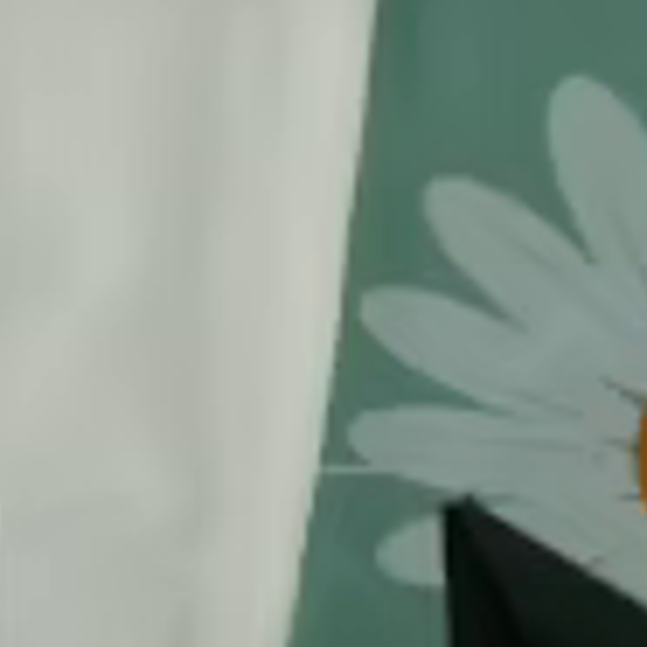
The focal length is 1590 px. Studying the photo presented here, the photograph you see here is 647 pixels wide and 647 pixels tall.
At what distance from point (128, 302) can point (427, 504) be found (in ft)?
0.18

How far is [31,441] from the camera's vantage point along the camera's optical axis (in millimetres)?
257

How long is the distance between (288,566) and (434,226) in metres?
0.07

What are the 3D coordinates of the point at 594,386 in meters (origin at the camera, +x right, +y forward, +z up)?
(0.038, 0.228, -0.009)

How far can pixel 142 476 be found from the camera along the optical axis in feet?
0.84

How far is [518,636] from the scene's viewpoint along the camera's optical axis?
0.555 feet

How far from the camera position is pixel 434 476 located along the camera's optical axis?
241mm

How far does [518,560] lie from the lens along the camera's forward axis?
7.07 inches

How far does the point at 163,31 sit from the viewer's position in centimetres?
22.1

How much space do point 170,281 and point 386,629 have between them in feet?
0.22

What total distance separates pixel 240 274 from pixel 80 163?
0.03m

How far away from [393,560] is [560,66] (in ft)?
0.27

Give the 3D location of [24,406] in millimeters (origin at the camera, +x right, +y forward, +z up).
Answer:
(-48, 255, -13)

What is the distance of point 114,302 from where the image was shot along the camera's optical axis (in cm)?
24.2

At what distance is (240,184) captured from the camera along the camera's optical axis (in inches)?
8.99

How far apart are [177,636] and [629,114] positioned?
4.63 inches

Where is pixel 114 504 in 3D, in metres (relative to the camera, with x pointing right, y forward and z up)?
(-0.034, 0.259, -0.029)

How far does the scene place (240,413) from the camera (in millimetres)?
246
